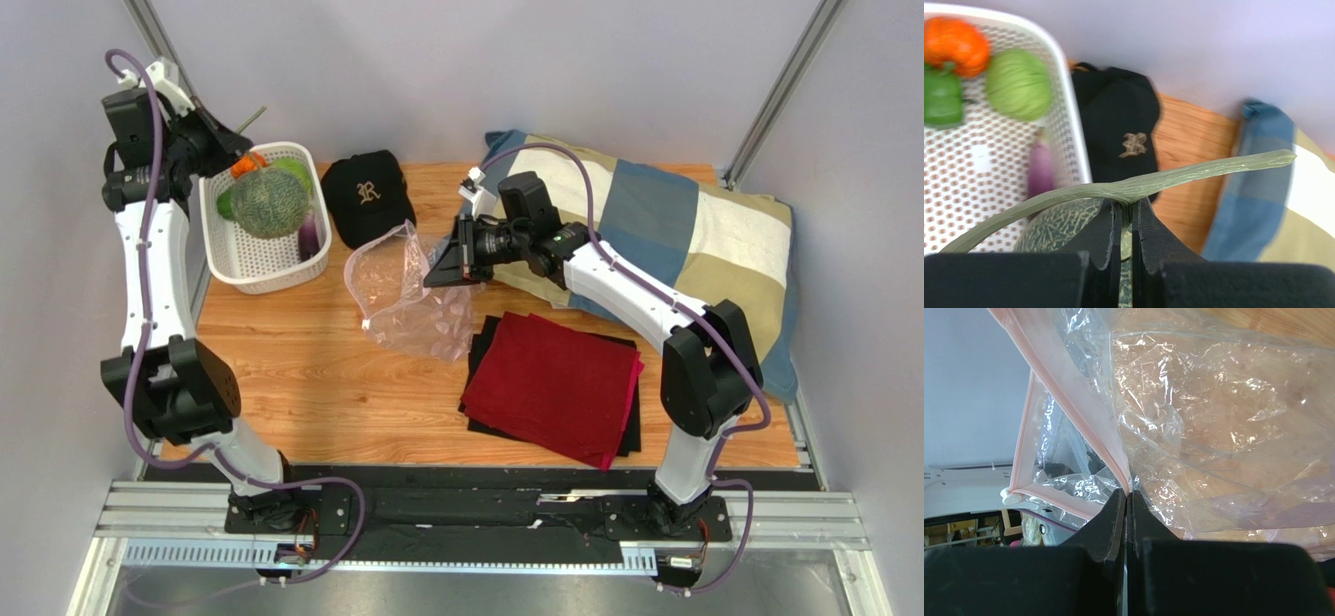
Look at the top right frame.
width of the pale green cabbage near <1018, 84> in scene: 84mm
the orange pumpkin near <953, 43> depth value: 343mm
